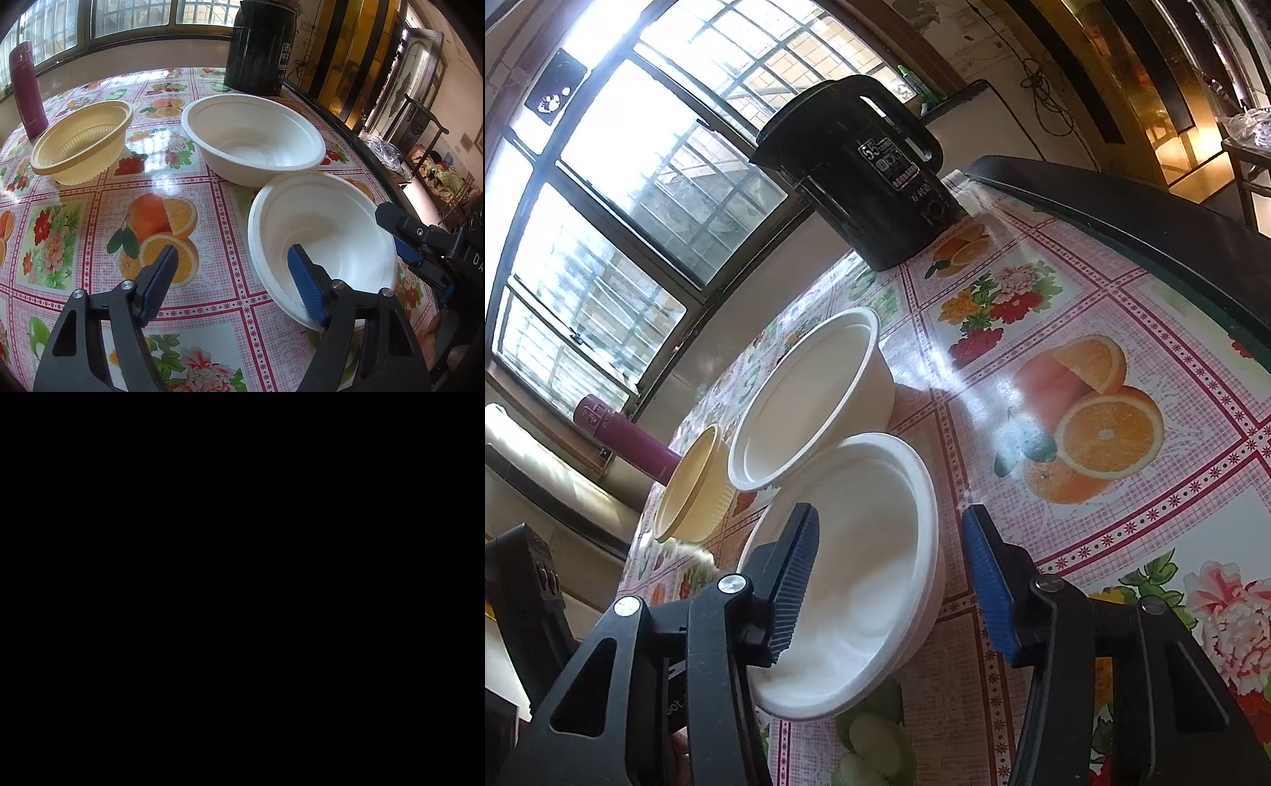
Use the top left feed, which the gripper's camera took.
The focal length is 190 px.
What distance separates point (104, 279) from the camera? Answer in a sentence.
Point (104, 279) sits 11 cm from the camera.
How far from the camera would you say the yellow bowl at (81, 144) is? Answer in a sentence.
From the viewpoint of this photo, the yellow bowl at (81, 144) is 19 cm away.
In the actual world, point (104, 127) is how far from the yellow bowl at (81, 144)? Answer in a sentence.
Between point (104, 127) and the yellow bowl at (81, 144), the distance is 4 cm.
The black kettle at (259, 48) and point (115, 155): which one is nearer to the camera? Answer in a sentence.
For the black kettle at (259, 48) versus point (115, 155), closer to the camera is point (115, 155).
